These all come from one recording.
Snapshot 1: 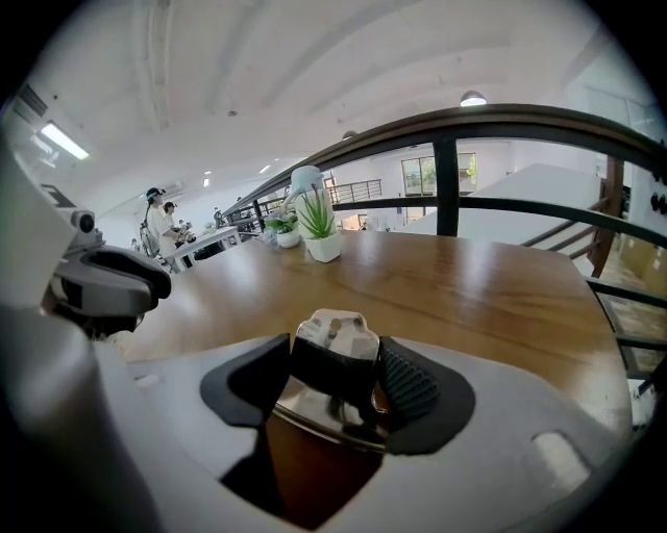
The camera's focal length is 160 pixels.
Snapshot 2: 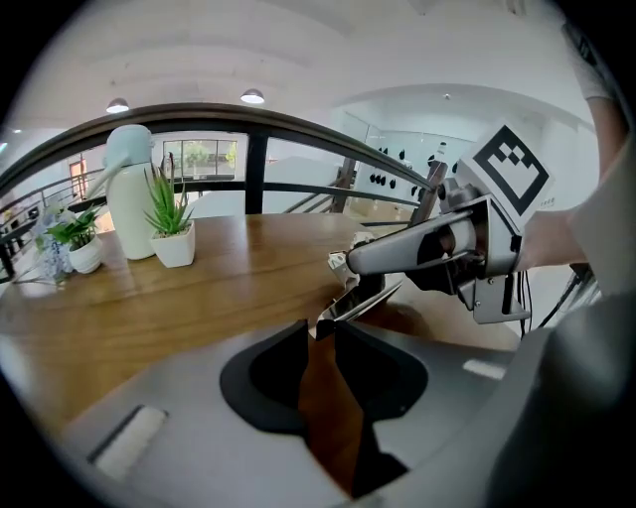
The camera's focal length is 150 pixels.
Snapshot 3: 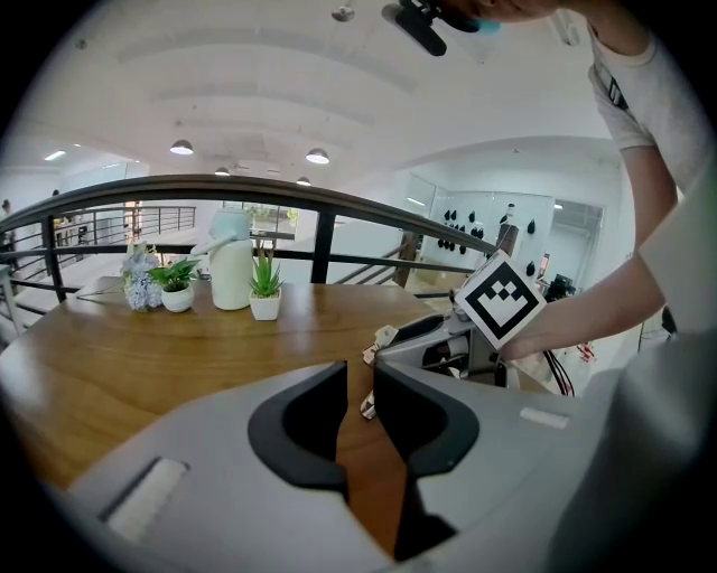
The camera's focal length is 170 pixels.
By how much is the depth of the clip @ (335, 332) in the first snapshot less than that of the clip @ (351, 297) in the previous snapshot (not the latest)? 3.0 cm
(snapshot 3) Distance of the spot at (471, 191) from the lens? Approximately 324.0 cm
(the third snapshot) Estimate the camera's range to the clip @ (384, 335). Approximately 22.9 cm
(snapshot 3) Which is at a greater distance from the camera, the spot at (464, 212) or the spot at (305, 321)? The spot at (464, 212)
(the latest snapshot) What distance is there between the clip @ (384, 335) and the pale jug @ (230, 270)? Approximately 26.6 cm
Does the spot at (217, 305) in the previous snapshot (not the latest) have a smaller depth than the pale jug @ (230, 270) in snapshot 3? Yes
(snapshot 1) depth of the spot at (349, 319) Approximately 10.1 cm
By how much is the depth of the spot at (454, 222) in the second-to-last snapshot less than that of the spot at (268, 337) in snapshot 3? 14.5 cm
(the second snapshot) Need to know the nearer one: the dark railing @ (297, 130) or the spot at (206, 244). The spot at (206, 244)
